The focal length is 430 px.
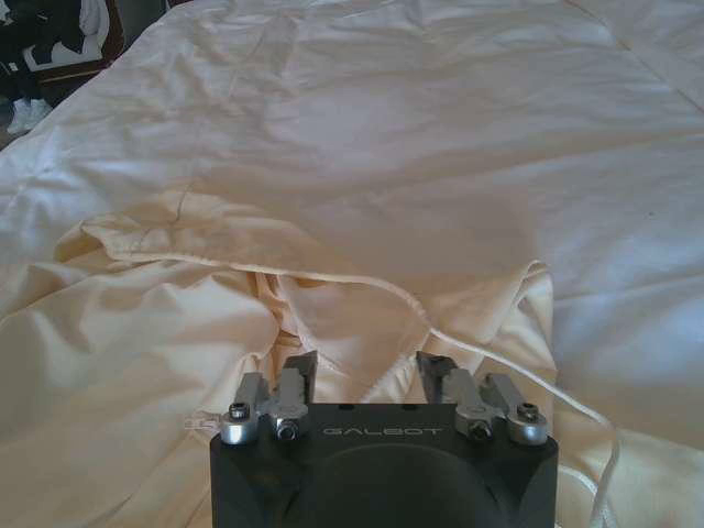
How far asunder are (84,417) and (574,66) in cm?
68.7

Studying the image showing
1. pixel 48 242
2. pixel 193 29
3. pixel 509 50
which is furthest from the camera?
pixel 193 29

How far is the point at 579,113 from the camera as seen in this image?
1.626 feet

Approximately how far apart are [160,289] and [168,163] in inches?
11.99

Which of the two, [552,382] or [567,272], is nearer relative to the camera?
[552,382]

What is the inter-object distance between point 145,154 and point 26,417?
405 mm

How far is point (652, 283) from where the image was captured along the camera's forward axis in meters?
0.315

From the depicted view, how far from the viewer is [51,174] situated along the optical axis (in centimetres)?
62.8

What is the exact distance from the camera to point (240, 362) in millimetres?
301

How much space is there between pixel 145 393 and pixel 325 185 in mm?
292

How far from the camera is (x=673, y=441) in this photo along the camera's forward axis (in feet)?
0.738

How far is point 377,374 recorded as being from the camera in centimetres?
28.7

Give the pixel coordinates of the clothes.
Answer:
(199, 331)

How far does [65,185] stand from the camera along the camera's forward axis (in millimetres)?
593

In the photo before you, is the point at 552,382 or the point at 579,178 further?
the point at 579,178

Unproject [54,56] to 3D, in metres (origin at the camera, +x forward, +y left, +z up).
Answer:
(2.666, 1.826, 1.321)

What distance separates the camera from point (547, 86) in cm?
55.5

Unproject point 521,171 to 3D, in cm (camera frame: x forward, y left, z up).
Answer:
(43.9, -17.9, 9.9)
